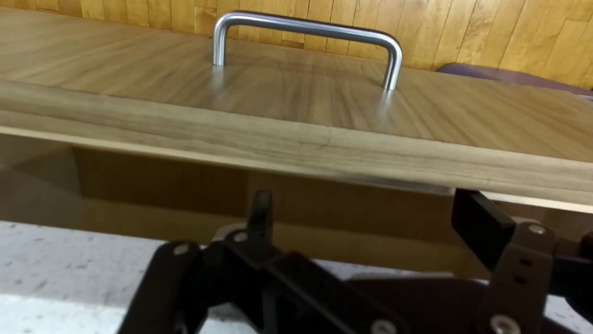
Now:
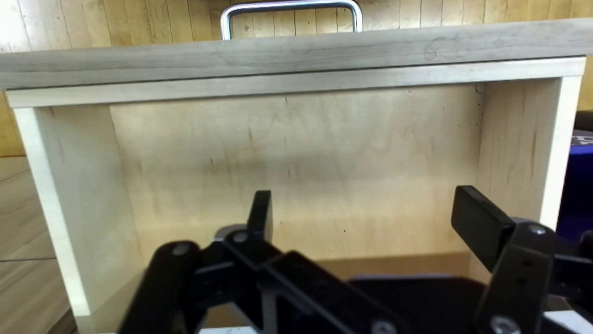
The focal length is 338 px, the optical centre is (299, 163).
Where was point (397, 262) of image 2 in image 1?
[405, 197]
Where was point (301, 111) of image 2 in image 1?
out of view
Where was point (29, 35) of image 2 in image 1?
out of view
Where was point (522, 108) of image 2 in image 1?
out of view
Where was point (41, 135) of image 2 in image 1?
out of view
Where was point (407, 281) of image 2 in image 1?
on the gripper
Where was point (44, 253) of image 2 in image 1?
out of view
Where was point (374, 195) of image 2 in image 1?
hidden
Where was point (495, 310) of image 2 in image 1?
on the gripper
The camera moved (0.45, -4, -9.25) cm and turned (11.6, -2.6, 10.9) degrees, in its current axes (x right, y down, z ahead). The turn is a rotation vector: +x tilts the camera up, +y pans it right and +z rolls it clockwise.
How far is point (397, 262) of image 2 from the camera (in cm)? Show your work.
In image 1: (405, 197)
Lens distortion: small
Without the rotation = (405, 197) rotated by (-11.6, 2.6, -10.9) degrees = (438, 246)
Parallax in x = 438 - 397 = 41 px
Pixels from centre = 438 - 299 = 139 px
Depth = (focal length * move right - pixels from centre * move ahead) / parallax = (338 * 0.45 - 139 * (-9.25)) / 41 = (152.1 - (-1285.75)) / 41 = 1437.85 / 41 = 35.1 cm
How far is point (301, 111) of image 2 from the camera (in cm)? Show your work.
In image 1: out of view, so can't triangulate
Depth: about 31.1 cm
